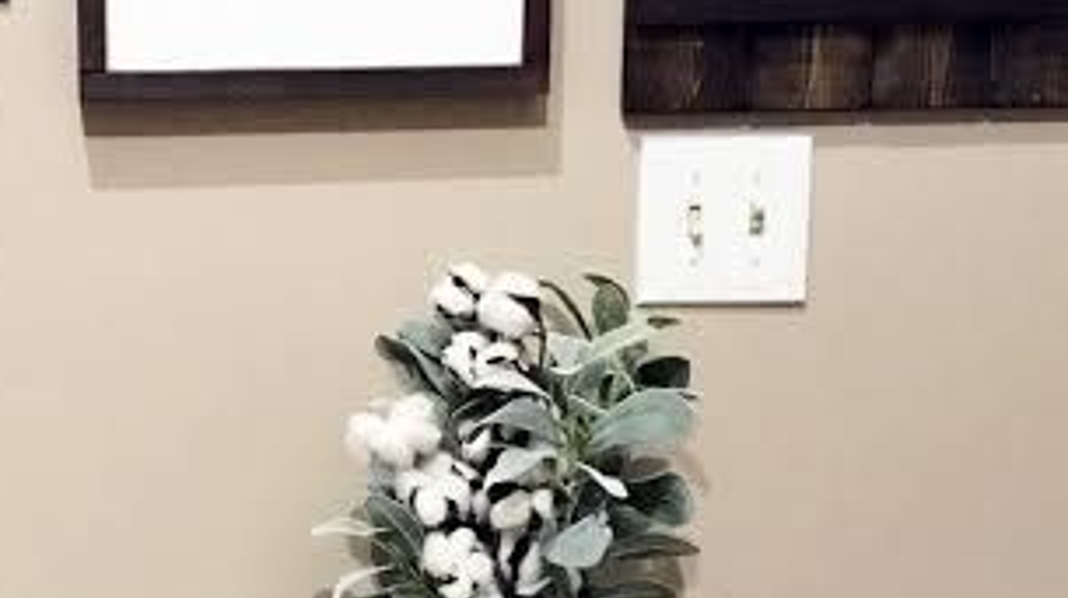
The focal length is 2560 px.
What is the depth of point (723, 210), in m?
1.827
